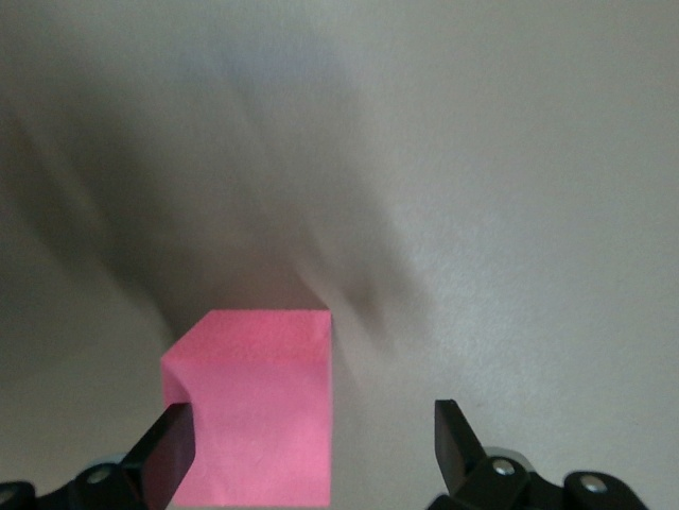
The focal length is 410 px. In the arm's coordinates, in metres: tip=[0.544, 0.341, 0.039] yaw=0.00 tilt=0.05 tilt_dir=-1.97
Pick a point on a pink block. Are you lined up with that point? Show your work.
Pink block: at (250, 369)
Going straight down, the gripper lands at: (314, 406)
Error right in the image ≈ -0.021 m
Error up in the image ≈ 0.023 m
Image right, in the arm's axes = (cos(yaw), sin(yaw)) = (cos(0.00), sin(0.00)) = (1.000, 0.000)
Image up, in the arm's axes = (-sin(yaw), cos(yaw)) = (0.000, 1.000)
Move = error right × image right + error up × image up = -0.021 × (1.000, 0.000) + 0.023 × (0.000, 1.000) = (-0.021, 0.023) m
New position = tip + move = (0.544, 0.341) + (-0.021, 0.023) = (0.523, 0.364) m
Length of the move = √((-0.021)² + 0.023²) = 0.031 m
Lined up (within 0.02 m)? 0.031 ≥ 0.02, so no
